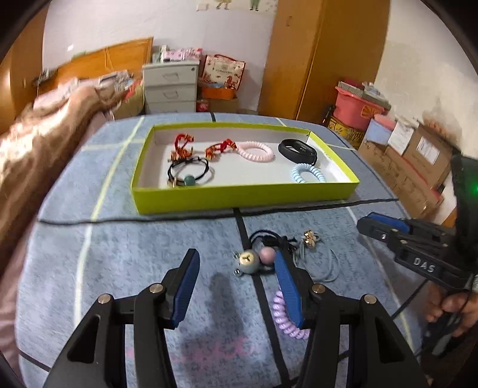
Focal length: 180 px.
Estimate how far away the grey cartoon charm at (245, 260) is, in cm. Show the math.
True size ≈ 1.9 cm
Edges: (244, 251), (248, 274)
Apparent size = sqrt((248 - 244)^2 + (274 - 251)^2) = 23 px
Depth = focal length * true size / apparent size = 180 * 1.9 / 23 = 14.9 cm
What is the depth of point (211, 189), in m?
0.161
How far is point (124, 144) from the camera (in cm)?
25.3
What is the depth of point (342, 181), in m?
0.243
